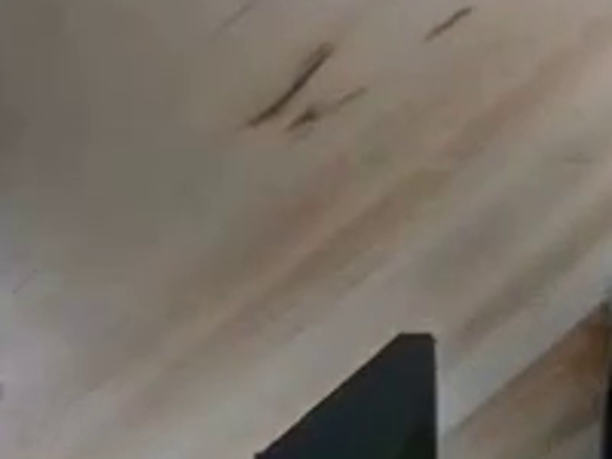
the surface at [78, 365] range from camera	13cm.
the surface at [503, 335] camera depth	13cm.
the surface at [466, 47] depth estimate	12cm.
farther from viewpoint the surface at [417, 347] vs the surface at [16, 301]	The surface at [16, 301].
range the surface at [16, 301] to the surface at [78, 365]	1cm.
the surface at [509, 44] depth value	12cm.
